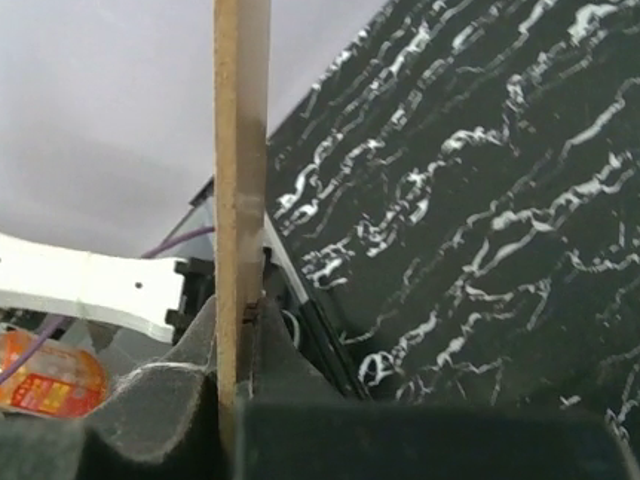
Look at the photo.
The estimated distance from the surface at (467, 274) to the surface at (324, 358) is 6.3 inches.
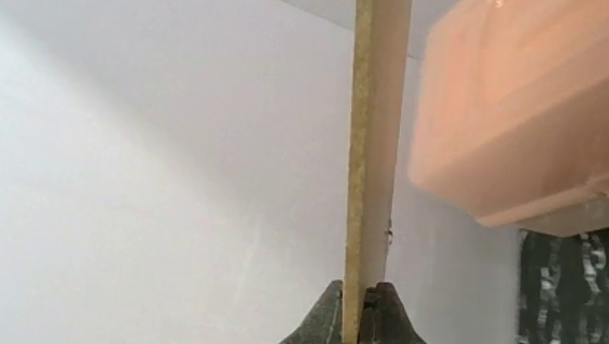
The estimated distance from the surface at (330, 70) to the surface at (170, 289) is 12.4 inches.
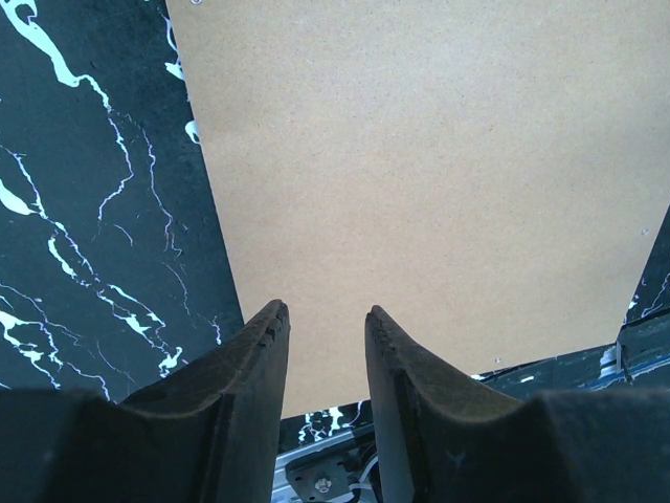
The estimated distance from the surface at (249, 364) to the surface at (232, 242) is 6.9 inches.
